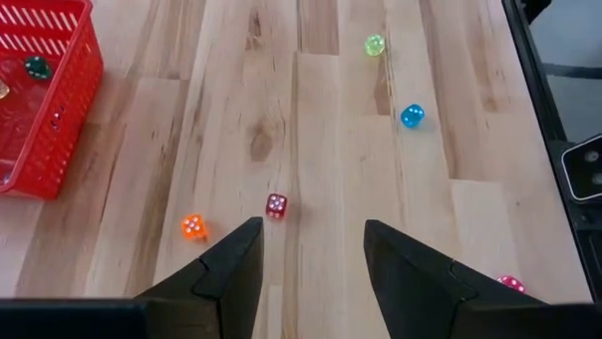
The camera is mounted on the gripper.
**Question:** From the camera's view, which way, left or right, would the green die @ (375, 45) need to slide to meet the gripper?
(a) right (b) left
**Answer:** (b)

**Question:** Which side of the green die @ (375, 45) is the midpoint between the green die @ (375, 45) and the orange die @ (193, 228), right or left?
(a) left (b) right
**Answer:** (a)

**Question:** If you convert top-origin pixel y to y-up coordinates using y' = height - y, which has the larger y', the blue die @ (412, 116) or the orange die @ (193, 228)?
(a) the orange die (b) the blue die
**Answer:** (b)

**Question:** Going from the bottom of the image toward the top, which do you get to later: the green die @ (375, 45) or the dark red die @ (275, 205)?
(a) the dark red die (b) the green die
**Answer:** (b)

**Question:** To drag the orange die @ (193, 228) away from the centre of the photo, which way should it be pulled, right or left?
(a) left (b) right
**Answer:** (a)

